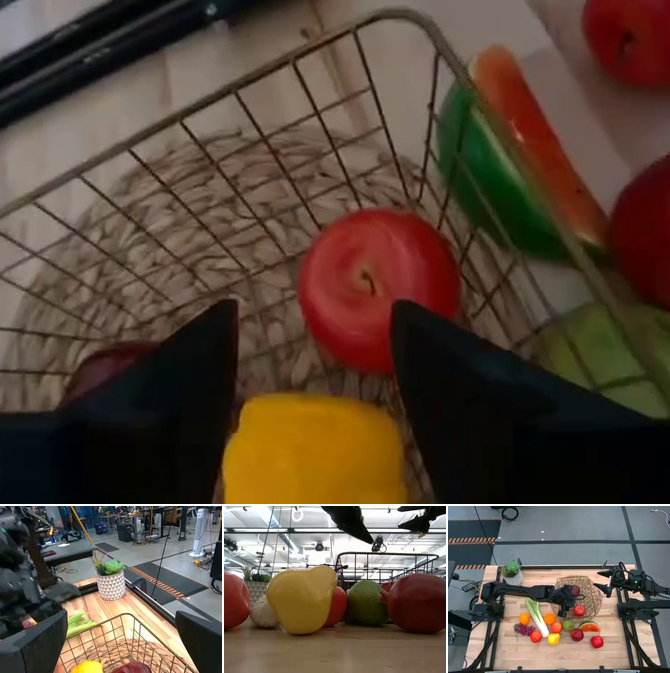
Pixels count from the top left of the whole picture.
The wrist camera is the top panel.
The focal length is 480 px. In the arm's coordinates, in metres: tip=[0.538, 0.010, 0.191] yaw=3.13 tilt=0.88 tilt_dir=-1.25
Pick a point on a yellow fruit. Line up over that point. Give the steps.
Yellow fruit: at (312, 448)
Going straight down, the gripper lands at: (423, 416)
Offset right in the picture ≈ -0.041 m
Offset up in the picture ≈ -0.018 m
Picture right, in the arm's axes = (cos(yaw), sin(yaw)) = (cos(3.13), sin(3.13)) = (-1.000, 0.012)
Picture up, in the arm's axes = (-sin(yaw), cos(yaw)) = (-0.012, -1.000)
Move = offset right × picture right + offset up × picture up = -0.041 × (-1.000, 0.012) + (-0.018) × (-0.012, -1.000) = (0.041, 0.018) m
Target = tip + move = (0.538, 0.010) + (0.041, 0.018) = (0.579, 0.028) m
Length of the move = √(0.041² + 0.018²) = 0.045 m
Lined up before the move (within 0.02 m)? 0.045 ≥ 0.02, so no
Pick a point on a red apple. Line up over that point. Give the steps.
Red apple: at (377, 286)
Going straight down, the gripper lands at: (423, 416)
Offset right in the picture ≈ -0.005 m
Offset up in the picture ≈ 0.048 m
Picture right, in the arm's axes = (cos(yaw), sin(yaw)) = (cos(3.13), sin(3.13)) = (-1.000, 0.012)
Picture up, in the arm's axes = (-sin(yaw), cos(yaw)) = (-0.012, -1.000)
Move = offset right × picture right + offset up × picture up = -0.005 × (-1.000, 0.012) + 0.048 × (-0.012, -1.000) = (0.004, -0.048) m
Target = tip + move = (0.538, 0.010) + (0.004, -0.048) = (0.542, -0.038) m
Length of the move = √(0.004² + (-0.048)²) = 0.048 m
Lined up before the move (within 0.02 m)? 0.048 ≥ 0.02, so no
